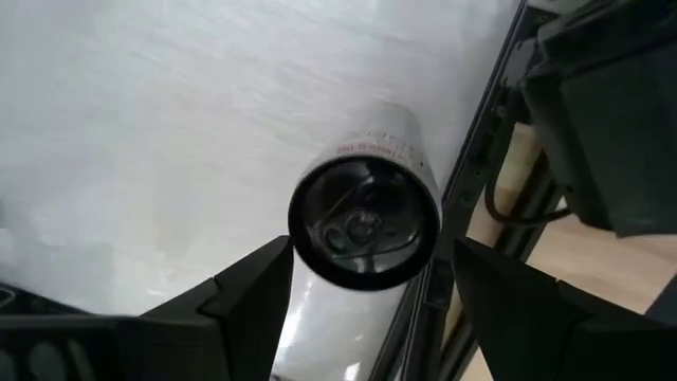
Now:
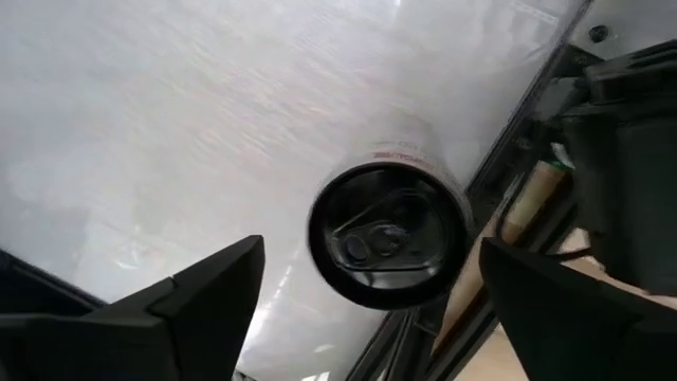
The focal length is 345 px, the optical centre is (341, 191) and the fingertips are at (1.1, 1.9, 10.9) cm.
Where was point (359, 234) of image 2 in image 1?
[336, 225]
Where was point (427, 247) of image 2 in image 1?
[402, 227]
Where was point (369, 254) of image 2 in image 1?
[349, 242]
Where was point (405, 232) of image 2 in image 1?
[378, 216]
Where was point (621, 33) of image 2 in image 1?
out of view
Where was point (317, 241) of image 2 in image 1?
[302, 237]
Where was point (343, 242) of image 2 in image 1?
[324, 235]
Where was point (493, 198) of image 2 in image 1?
[480, 168]
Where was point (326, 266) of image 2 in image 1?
[313, 258]
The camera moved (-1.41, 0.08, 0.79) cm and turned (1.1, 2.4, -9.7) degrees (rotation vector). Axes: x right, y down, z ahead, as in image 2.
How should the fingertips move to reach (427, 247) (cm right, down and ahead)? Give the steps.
Match in image 1: (402, 227)
Lens distortion: small
With the camera's turn undone = (402, 227) rotated by (-1.1, -2.4, 9.7) degrees = (380, 242)
Disparity in x = 380 - 427 = -47 px
Pixels from centre = 380 - 341 = 39 px
Depth = (focal length × move right - pixels from centre × move ahead) / disparity = (345 × (-1.41) - 39 × 0.79) / (-47) = (-486.45 - 30.81) / (-47) = -517.26 / (-47) = 11.0 cm
Right of the camera = (x - centre x) × depth / focal length = (427 - 341) × 11.0 / 345 = 2.7 cm
Down from the camera = (y - centre y) × depth / focal length = (247 - 191) × 11.0 / 345 = 1.8 cm
From the fingertips = (right, down, depth) - fingertips = (2.7, 1.8, 11.0) - (1.1, 1.9, 10.9) = (1.6, -0.1, 0.1) cm
Is that point where the fingertips would close? yes
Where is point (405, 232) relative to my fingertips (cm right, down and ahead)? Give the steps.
Match in image 1: (378, 216)
Lens distortion: small
With the camera's turn undone = (378, 216) rotated by (-1.1, -2.4, 9.7) degrees = (358, 227)
Disparity in x = 358 - 405 = -47 px
Pixels from centre = 358 - 341 = 17 px
Depth = (focal length × move right - pixels from centre × move ahead) / disparity = (345 × (-1.41) - 17 × 0.79) / (-47) = (-486.45 - 13.43) / (-47) = -499.88 / (-47) = 10.6 cm
Right of the camera = (x - centre x) × depth / focal length = (405 - 341) × 10.6 / 345 = 2.0 cm
Down from the camera = (y - centre y) × depth / focal length = (232 - 191) × 10.6 / 345 = 1.3 cm
From the fingertips = (right, down, depth) - fingertips = (2.0, 1.3, 10.6) - (1.1, 1.9, 10.9) = (0.9, -0.6, -0.3) cm
Is that point where the fingertips would close? yes
